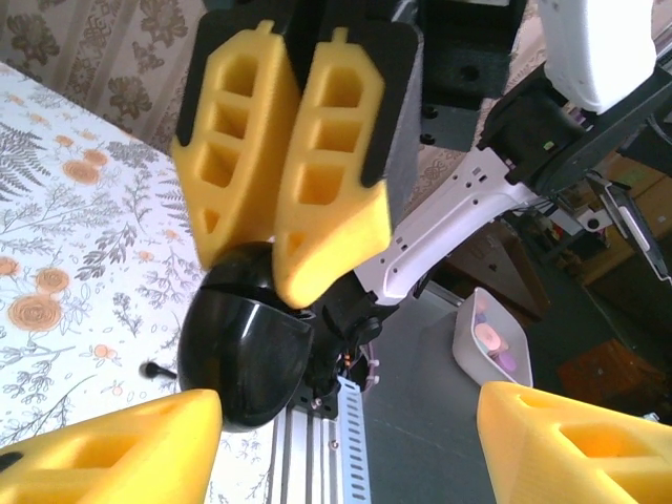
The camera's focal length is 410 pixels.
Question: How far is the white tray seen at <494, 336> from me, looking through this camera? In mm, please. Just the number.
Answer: 820

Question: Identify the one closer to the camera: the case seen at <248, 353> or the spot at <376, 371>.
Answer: case seen at <248, 353>

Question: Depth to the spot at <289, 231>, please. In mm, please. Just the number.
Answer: 100

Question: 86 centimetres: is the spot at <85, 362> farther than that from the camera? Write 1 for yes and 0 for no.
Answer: 0

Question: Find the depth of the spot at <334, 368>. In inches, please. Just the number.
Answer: 21.3

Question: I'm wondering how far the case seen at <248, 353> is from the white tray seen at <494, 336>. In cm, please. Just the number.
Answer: 81.3

